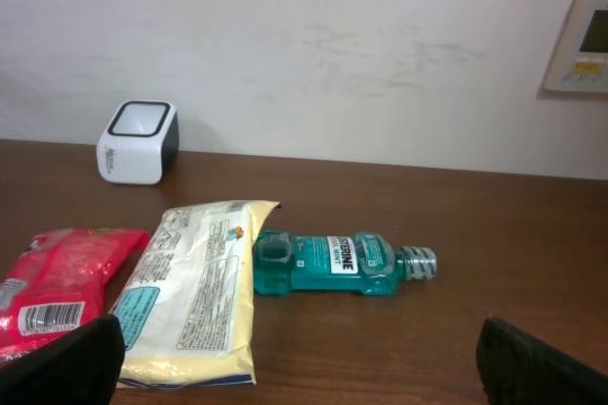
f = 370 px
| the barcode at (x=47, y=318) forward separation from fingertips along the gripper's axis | 13.1 cm |
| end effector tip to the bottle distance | 24.5 cm |
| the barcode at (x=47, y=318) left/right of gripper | left |
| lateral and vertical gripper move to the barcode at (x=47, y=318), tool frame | left 18.4 cm and down 11.7 cm |
